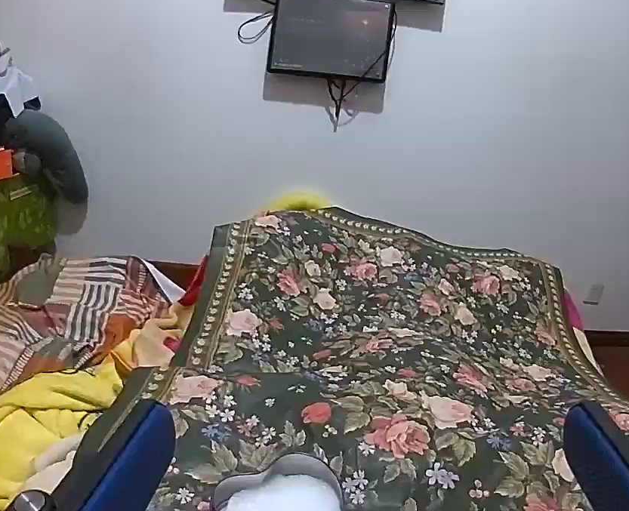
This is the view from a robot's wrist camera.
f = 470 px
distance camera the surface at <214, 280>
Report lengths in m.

0.760 m.

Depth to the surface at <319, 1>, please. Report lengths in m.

1.351 m.

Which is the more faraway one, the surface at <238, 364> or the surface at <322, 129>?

The surface at <322, 129>.

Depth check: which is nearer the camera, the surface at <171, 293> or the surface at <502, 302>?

The surface at <502, 302>.

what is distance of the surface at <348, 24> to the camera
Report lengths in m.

1.370 m.

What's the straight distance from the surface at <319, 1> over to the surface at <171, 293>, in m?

1.013 m.

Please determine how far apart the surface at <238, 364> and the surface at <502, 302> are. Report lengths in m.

0.534 m.

